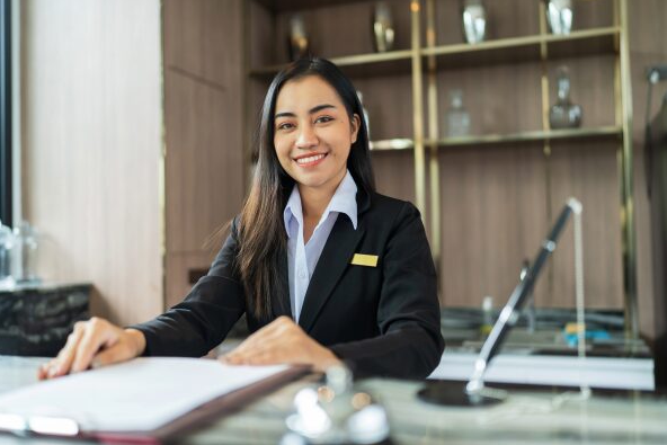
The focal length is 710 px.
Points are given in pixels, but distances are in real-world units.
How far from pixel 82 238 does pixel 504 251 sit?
1911 millimetres

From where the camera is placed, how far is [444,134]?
3441mm

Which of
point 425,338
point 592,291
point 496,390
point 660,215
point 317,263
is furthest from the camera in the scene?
point 592,291

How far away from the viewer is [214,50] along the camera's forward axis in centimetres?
323

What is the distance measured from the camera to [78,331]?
110 centimetres

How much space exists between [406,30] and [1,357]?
2653 mm

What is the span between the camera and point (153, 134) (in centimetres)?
285

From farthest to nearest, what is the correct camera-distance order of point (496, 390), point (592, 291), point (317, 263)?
point (592, 291) → point (317, 263) → point (496, 390)

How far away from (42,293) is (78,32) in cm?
111

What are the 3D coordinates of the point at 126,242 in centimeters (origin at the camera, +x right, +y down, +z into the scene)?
(-83, 8, 287)

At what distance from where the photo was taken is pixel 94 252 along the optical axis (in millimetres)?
2923

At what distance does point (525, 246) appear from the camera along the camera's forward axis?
337cm

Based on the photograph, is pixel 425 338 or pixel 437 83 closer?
pixel 425 338

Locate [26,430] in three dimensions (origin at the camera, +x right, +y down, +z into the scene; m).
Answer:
(-0.32, 0.22, 0.75)

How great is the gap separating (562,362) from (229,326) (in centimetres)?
147

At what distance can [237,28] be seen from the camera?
3.42m

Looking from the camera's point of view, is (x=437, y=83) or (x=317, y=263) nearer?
(x=317, y=263)

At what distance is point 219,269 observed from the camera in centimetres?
160

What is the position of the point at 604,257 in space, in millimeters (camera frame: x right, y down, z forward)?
(1235, 159, 3244)

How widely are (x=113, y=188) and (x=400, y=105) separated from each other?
147cm

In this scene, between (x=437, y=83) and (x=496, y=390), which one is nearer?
(x=496, y=390)

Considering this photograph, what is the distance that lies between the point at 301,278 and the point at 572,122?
1.95 meters

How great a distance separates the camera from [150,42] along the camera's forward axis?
286 cm
